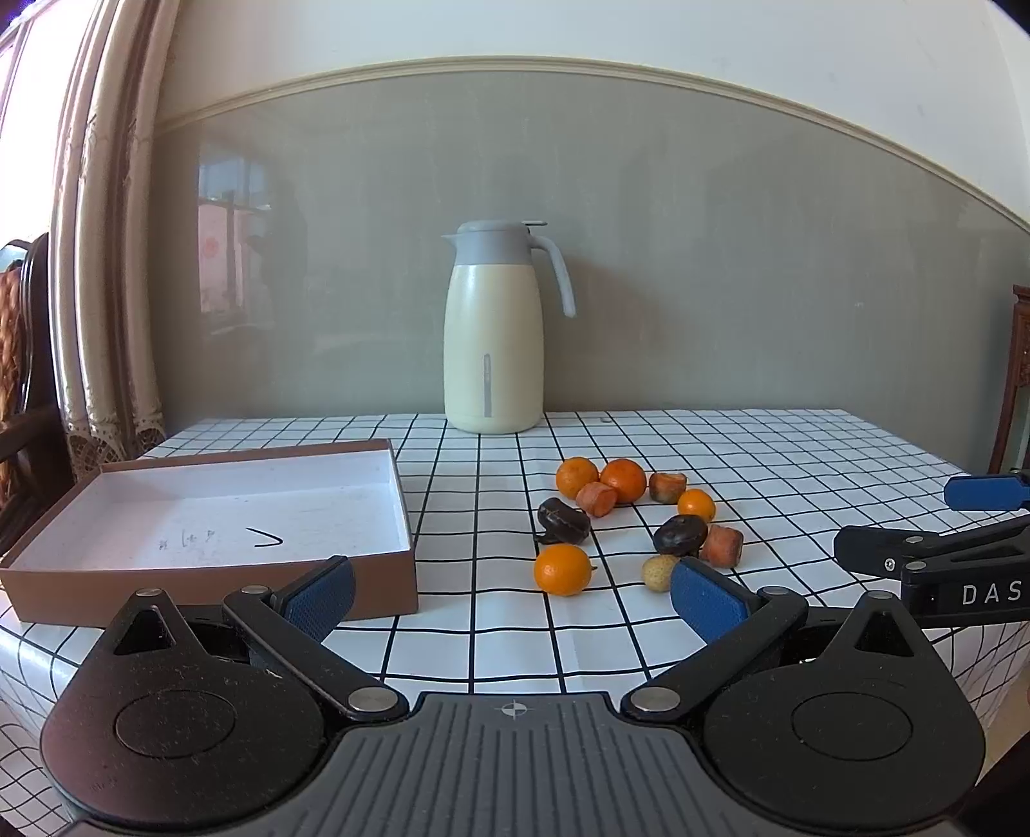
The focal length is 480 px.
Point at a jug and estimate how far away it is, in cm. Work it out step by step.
Location: (494, 328)
Edge pixels: (509, 221), (509, 433)
Apparent span = 433 - 221 = 212 px
Real span ≈ 27.3 cm
Depth = focal length · real span / apparent span = 480 · 27.3 / 212 = 61.8 cm
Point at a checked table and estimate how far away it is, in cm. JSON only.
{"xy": [772, 451], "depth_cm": 56.4}
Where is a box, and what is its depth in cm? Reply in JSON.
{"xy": [213, 579], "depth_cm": 23.7}
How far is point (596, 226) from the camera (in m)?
0.67
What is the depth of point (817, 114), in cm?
60.1
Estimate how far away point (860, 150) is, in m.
0.62
